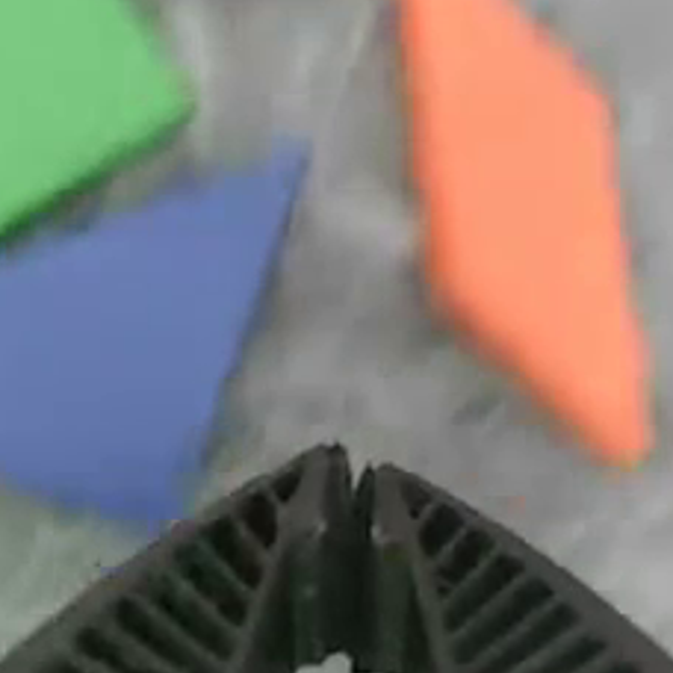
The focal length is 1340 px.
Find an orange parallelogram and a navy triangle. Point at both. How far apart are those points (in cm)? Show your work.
Orange parallelogram: pixel (520, 181), depth ≈ 17.3 cm
Navy triangle: pixel (51, 349), depth ≈ 14.5 cm
Gap across the image ≈ 5.7 cm
Depth gap = 17.3 - 14.5 = 2.8 cm
Straight-line distance = sqrt(gap across the image^2 + depth gap^2) = sqrt(5.7^2 + 2.8^2) = 6.4 cm
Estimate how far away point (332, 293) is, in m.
0.167
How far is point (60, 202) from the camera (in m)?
0.151
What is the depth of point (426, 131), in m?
0.169
